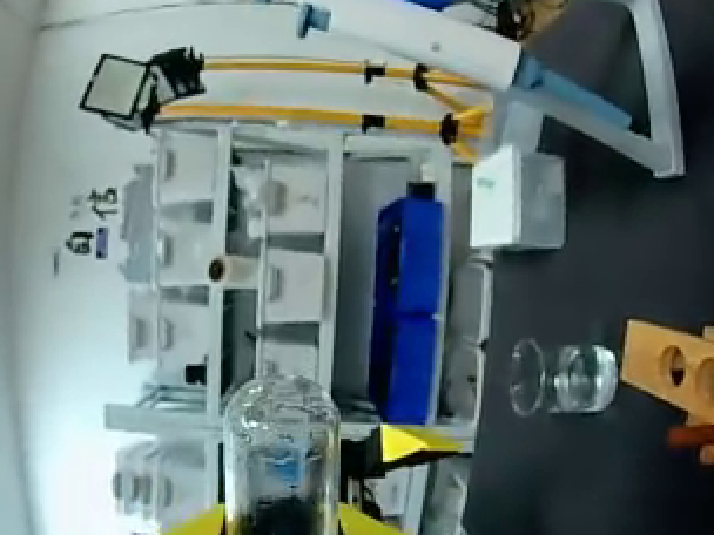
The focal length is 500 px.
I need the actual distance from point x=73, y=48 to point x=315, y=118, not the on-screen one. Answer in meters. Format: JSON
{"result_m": 1.63}
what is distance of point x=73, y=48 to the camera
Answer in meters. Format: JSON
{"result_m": 2.23}
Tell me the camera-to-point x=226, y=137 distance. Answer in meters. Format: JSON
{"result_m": 1.77}
